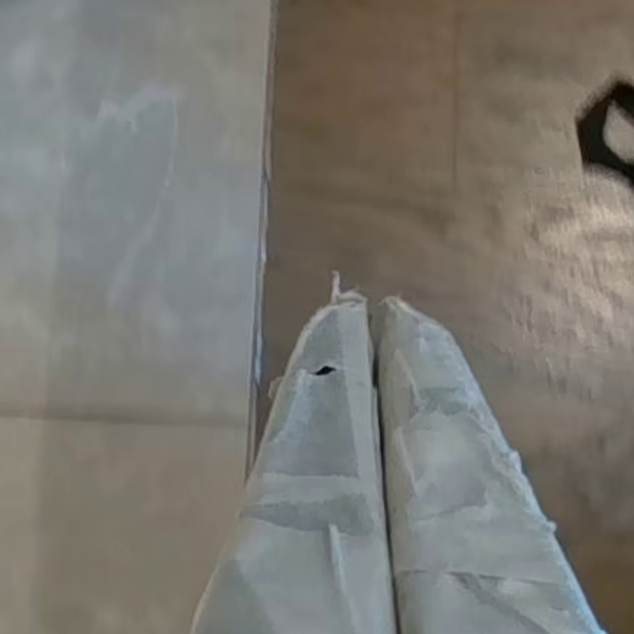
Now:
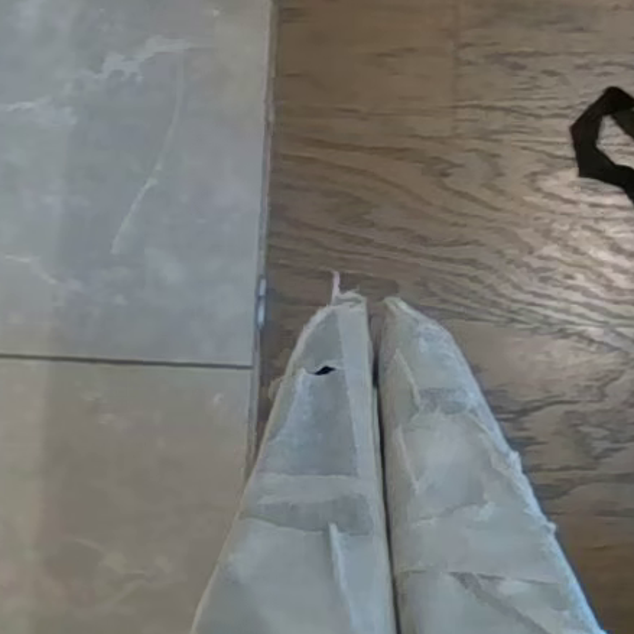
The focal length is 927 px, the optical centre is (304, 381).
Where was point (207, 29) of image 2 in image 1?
[203, 77]
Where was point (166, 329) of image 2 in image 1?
[162, 384]
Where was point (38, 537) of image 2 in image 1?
[33, 594]
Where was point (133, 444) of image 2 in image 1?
[129, 499]
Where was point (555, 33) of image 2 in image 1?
[555, 83]
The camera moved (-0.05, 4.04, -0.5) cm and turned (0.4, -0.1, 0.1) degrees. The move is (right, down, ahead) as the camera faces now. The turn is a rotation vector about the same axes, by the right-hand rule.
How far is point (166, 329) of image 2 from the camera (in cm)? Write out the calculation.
In image 1: (162, 384)
Lens distortion: small
Without the rotation = (162, 384) rotated by (-0.4, 0.1, -0.1) degrees = (164, 391)
Disparity in y = 391 − 329 = 62 px
Pixels from centre = 391 − 381 = 10 px
Depth = (focal length × move down − pixels from centre × move ahead) / disparity = (927 × 4.04 − 10 × (-0.5)) / 62 = (3745.08 − (-5)) / 62 = 3750.08 / 62 = 60.5 cm
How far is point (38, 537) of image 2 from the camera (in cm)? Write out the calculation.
In image 1: (33, 594)
Lens distortion: small
Without the rotation = (33, 594) rotated by (-0.4, 0.1, -0.1) degrees = (35, 601)
Disparity in y = 601 − 537 = 64 px
Pixels from centre = 601 − 381 = 220 px
Depth = (focal length × move down − pixels from centre × move ahead) / disparity = (927 × 4.04 − 220 × (-0.5)) / 64 = (3745.08 − (-110)) / 64 = 3855.08 / 64 = 60.2 cm
